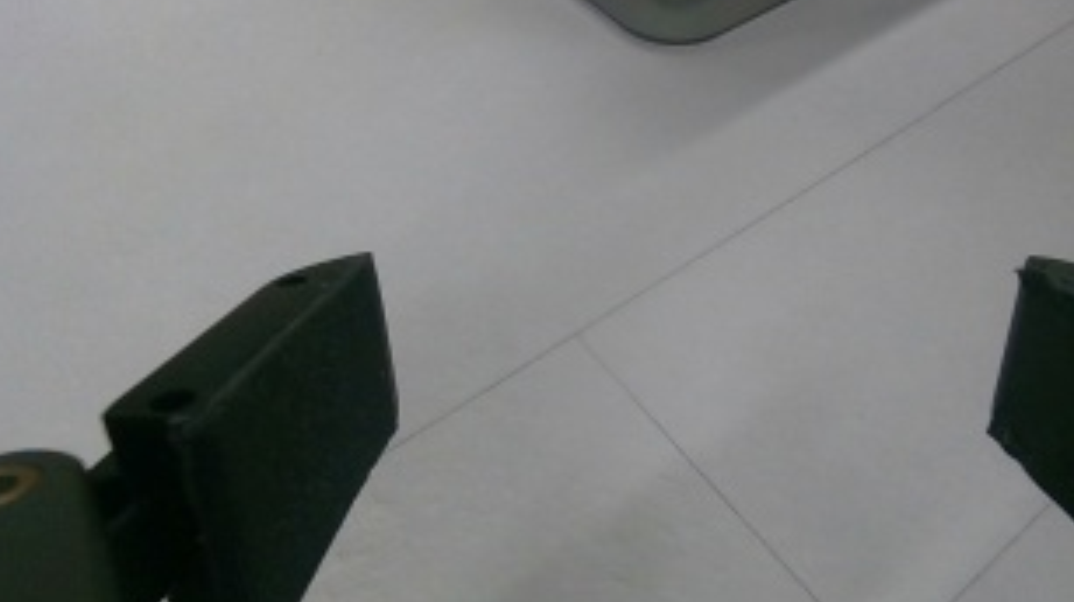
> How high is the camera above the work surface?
5.7 inches
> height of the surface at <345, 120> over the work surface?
0.0 inches
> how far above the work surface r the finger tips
2.2 inches
